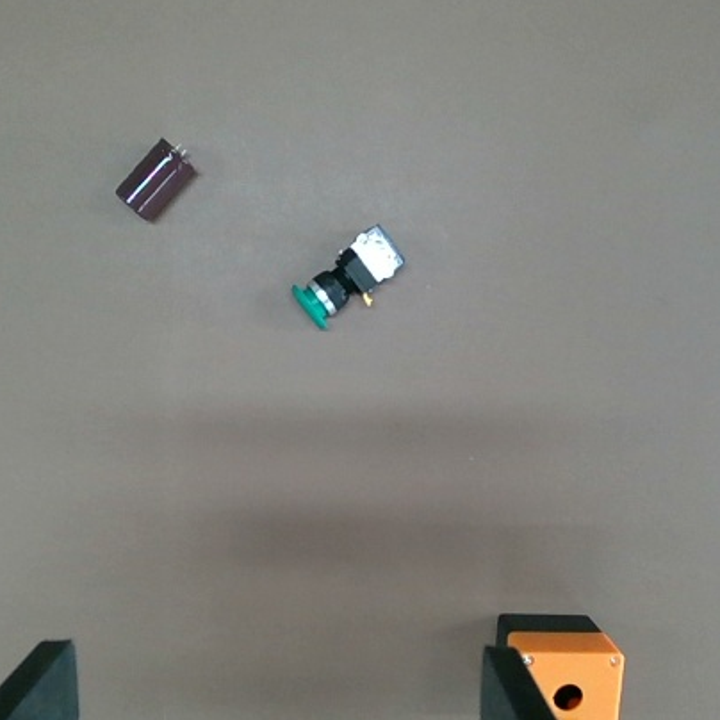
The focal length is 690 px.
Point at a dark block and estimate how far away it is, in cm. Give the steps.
Location: (155, 177)
Edge pixels: (132, 209), (180, 152)
Size in pixels = √((180 − 132)² + (209 − 152)²) = 75 px
Physical size ≈ 5.2 cm
Depth = focal length × physical size ÷ size in pixels = 690 × 5.2 ÷ 75 = 47.8 cm
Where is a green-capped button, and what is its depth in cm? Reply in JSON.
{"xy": [343, 280], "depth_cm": 49.1}
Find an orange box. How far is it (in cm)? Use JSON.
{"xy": [567, 678], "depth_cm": 50.2}
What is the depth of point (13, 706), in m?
0.121
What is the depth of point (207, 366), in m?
0.521
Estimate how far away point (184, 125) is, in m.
0.491
